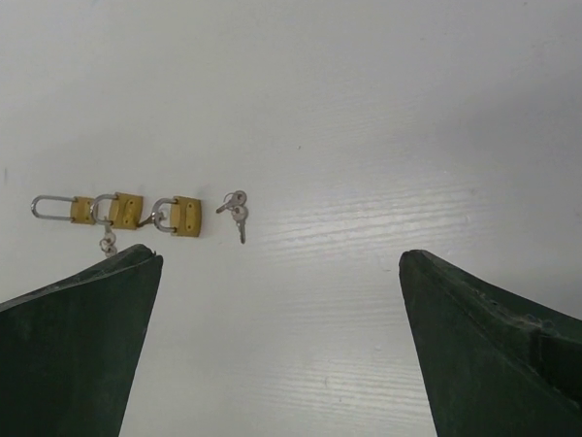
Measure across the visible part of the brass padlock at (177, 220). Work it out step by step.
Physical size ≈ 3.6 cm
Edge pixels: (177, 196), (177, 235)
Size in pixels = 235 − 196 = 39 px
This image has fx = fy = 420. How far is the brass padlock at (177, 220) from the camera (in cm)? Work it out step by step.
Distance = focal length × physical size / size in pixels = 420 × 3.6 / 39 = 38.8 cm
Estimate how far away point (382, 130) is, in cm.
33.4
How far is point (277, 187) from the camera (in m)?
0.372
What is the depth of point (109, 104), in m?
0.483
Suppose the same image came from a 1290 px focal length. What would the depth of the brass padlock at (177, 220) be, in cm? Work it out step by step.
Distance = focal length × physical size / size in pixels = 1290 × 3.6 / 39 = 119.1 cm
